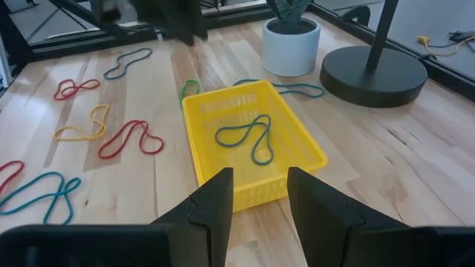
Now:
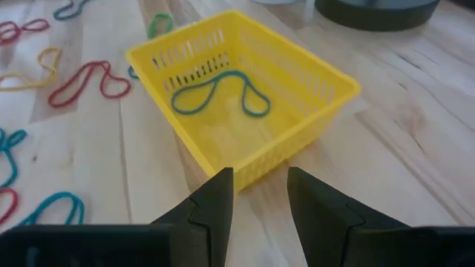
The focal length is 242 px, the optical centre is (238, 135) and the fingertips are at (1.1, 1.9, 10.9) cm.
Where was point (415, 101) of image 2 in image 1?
[399, 174]
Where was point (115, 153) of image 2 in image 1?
[149, 203]
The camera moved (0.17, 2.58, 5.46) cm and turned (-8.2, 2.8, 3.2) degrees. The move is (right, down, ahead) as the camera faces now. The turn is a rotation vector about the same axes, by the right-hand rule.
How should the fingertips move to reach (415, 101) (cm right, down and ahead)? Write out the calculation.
In image 1: (399, 174)
Lens distortion: small
Corrected for the turn = (399, 174) rotated by (8.2, -2.8, -3.2) degrees = (382, 130)
Disparity in x = 382 - 415 = -33 px
Pixels from centre = 382 - 238 = 144 px
Depth = (focal length * move right - pixels from centre * move ahead) / disparity = (242 * 0.17 - 144 * 5.46) / (-33) = (41.14 - 786.24) / (-33) = -745.1 / (-33) = 22.6 cm
Right of the camera ~ 16.7 cm
Down from the camera ~ -3.3 cm
From the fingertips = (right, down, depth) - fingertips = (16.7, -3.3, 22.6) - (1.1, 1.9, 10.9) = (15.6, -5.2, 11.7) cm
Would closing now pinch that exact spot? no
